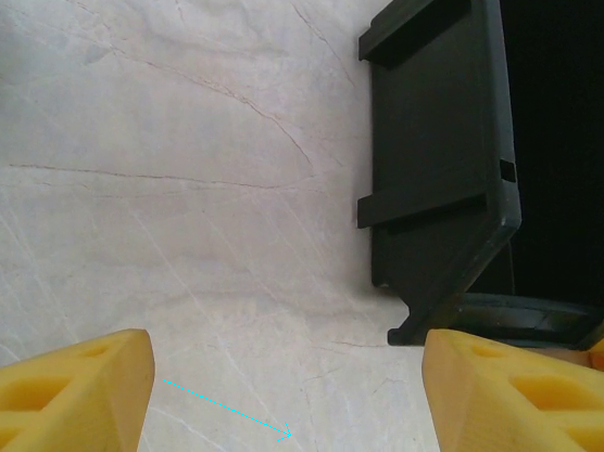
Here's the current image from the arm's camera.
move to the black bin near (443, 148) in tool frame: right by 62 mm; up by 15 mm; forward by 90 mm
